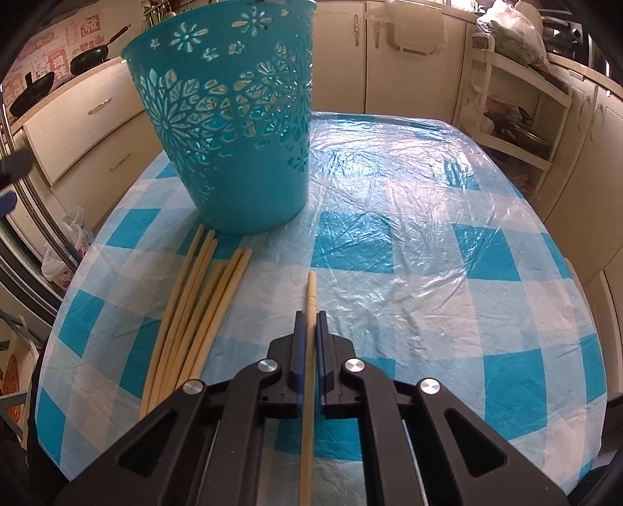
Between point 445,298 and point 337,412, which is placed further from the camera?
point 445,298

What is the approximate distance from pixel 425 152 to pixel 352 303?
22.3 cm

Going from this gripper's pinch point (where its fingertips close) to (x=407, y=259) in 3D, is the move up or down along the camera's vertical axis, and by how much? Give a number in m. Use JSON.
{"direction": "up", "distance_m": 0.038}

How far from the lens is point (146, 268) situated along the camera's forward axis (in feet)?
0.54

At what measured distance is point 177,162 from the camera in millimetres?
128

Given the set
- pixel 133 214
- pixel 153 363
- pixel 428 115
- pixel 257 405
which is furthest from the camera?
pixel 428 115

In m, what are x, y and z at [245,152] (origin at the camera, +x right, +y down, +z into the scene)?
(-0.037, -0.062, 0.123)

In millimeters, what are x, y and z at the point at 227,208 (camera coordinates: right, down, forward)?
(-57, -36, 155)

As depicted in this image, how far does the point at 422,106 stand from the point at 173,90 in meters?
0.97

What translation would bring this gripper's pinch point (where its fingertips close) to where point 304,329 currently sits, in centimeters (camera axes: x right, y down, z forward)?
(-0.4, -0.5, -2.3)

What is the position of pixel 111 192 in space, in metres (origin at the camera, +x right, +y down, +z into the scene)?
(-0.998, -0.346, 0.854)

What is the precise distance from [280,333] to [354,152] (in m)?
0.21

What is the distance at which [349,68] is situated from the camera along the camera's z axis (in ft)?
2.26

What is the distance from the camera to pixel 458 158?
0.24 m

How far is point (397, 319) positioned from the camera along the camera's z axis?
0.13 metres

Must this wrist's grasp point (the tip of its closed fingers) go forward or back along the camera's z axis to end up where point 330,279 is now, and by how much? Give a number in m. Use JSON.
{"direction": "forward", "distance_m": 0.022}

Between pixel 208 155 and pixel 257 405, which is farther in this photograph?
pixel 208 155

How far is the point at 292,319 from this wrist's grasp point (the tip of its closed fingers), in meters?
0.01

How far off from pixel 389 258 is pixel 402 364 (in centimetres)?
7.3

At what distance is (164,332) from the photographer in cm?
12.7

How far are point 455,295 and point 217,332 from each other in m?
0.15

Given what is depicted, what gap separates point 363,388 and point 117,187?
1356 mm

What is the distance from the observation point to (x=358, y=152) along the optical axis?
0.809 feet

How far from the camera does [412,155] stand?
9.53 inches

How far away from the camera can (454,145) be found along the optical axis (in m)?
0.26

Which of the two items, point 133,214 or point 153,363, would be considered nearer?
point 153,363

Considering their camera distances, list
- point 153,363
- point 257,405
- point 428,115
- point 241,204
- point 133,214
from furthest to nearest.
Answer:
point 428,115, point 133,214, point 241,204, point 153,363, point 257,405
